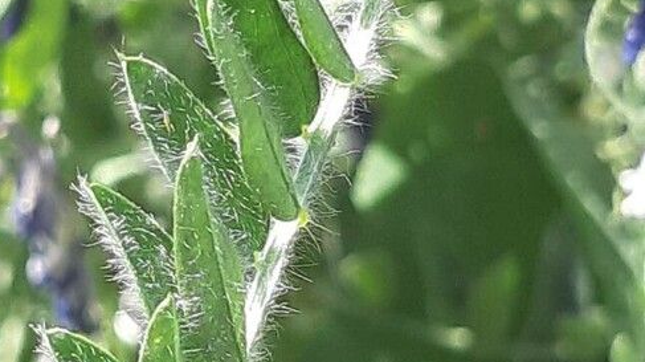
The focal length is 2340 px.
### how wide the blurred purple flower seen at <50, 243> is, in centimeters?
0.4

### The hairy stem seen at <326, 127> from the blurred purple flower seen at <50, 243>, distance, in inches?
3.1

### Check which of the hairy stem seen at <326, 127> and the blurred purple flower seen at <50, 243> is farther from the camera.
blurred purple flower

